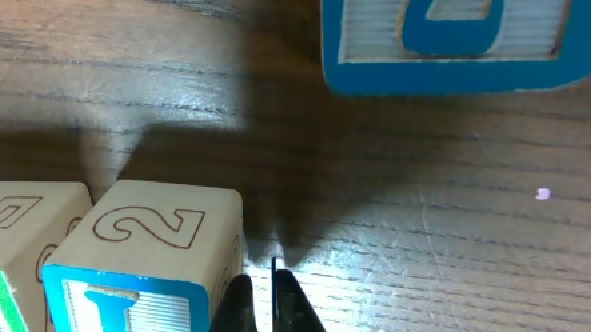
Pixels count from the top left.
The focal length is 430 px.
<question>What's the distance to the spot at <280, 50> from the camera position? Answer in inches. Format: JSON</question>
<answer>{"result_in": 3.2}</answer>
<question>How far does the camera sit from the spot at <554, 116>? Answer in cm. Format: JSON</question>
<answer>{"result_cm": 8.3}</answer>
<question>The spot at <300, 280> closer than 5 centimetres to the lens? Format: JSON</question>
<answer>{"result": false}</answer>
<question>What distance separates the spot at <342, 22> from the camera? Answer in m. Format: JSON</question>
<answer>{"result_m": 0.049}</answer>
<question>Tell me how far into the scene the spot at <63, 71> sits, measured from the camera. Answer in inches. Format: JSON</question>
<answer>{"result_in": 3.4}</answer>
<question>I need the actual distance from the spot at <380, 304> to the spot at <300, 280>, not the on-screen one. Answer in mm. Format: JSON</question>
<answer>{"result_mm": 20}</answer>
